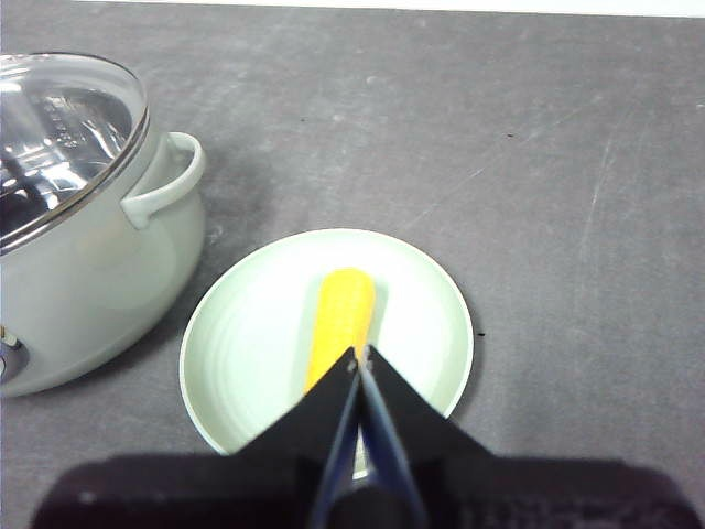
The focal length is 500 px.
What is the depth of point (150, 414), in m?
0.343
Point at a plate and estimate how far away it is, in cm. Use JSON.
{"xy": [246, 347], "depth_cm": 36.7}
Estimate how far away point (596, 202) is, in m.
0.441
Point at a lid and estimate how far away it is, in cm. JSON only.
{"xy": [72, 109], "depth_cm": 41.0}
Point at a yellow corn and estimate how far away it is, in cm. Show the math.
Pixel: (346, 294)
Edges: (315, 327), (366, 335)
Span in the image = √((366 - 315)² + (335 - 327)²) = 52 px
True span ≈ 3.5 cm
Depth = focal length × true span / span in the image = 500 × 3.5 / 52 = 33.7 cm
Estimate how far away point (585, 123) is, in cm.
51.5
